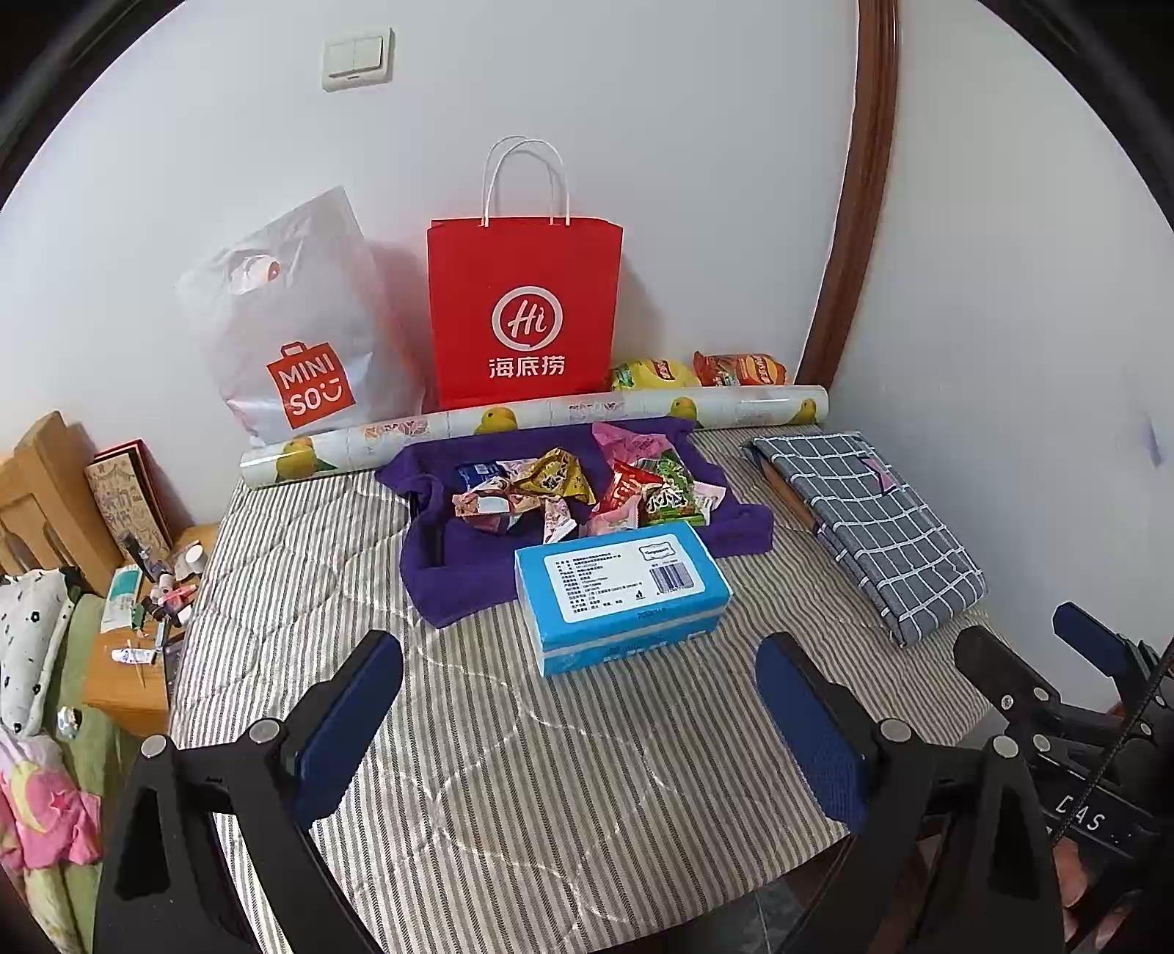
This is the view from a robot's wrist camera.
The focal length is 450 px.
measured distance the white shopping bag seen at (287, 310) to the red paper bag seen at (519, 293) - 0.26 meters
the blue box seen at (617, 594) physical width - 0.10 meters
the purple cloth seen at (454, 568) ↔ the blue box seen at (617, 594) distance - 0.14 meters
